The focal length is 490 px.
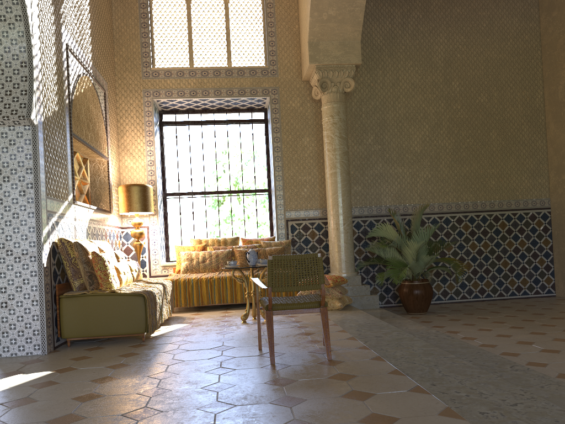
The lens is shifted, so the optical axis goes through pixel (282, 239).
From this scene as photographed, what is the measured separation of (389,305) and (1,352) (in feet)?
28.1

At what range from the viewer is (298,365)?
5.33 m

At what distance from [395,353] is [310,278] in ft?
4.35

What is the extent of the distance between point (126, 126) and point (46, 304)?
20.0ft

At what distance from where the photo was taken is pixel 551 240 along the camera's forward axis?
41.5 feet

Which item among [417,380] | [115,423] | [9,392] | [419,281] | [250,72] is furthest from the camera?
[250,72]

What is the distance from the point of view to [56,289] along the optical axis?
698 cm

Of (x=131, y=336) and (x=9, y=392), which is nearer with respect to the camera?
(x=9, y=392)

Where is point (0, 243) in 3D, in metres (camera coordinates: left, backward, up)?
(3.78, -6.55, -0.06)

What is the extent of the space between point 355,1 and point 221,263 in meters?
6.40

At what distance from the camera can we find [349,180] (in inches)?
446

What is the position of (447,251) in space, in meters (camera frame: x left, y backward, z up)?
(-4.19, -12.38, -0.31)

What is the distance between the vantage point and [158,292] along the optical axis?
315 inches

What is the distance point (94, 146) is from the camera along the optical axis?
9466 mm

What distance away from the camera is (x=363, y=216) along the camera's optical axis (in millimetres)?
12171

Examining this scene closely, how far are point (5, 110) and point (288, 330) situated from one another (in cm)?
498

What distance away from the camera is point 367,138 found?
1222 centimetres

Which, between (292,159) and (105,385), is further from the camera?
(292,159)

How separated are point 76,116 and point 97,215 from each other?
1951mm

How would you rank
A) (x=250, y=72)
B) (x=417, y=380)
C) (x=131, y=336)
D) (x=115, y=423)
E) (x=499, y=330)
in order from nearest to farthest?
(x=115, y=423), (x=417, y=380), (x=131, y=336), (x=499, y=330), (x=250, y=72)

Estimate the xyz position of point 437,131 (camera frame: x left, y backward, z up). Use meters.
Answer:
(-3.93, -12.41, 2.73)

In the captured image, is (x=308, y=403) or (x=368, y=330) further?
(x=368, y=330)

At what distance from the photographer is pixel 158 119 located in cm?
1240
